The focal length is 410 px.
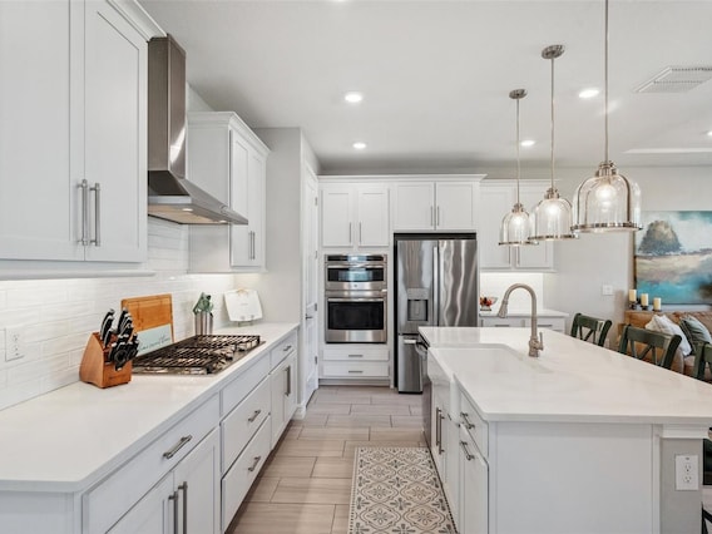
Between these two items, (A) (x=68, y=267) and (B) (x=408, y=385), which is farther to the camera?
(B) (x=408, y=385)

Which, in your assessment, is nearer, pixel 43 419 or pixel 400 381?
pixel 43 419

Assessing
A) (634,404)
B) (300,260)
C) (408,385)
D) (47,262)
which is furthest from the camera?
(408,385)

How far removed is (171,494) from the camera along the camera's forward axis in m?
1.42

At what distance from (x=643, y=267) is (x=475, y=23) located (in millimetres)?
4432

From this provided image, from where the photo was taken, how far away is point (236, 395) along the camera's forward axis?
83.6 inches

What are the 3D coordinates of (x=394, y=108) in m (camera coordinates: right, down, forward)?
(0.31, -1.29, 3.35)

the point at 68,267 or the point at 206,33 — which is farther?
the point at 206,33

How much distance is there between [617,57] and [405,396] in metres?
3.53

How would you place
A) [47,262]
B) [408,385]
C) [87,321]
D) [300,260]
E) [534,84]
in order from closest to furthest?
[47,262] → [87,321] → [534,84] → [300,260] → [408,385]

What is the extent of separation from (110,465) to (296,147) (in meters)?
3.20

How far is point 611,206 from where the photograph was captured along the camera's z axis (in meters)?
1.76

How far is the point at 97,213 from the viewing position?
1394mm

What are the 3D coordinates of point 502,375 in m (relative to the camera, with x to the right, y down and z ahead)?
(0.66, 0.49, 1.88)

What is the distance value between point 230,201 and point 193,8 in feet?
3.92

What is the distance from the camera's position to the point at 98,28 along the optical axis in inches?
56.6

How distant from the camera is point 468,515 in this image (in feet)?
5.56

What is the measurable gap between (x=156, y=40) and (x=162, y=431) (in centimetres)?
194

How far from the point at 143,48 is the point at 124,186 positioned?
0.63 m

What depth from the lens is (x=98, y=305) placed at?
199 centimetres

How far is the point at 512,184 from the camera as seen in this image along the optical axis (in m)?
5.03

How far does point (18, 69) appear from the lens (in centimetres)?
111

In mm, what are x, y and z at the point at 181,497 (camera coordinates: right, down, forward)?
(-626, 823, 1483)
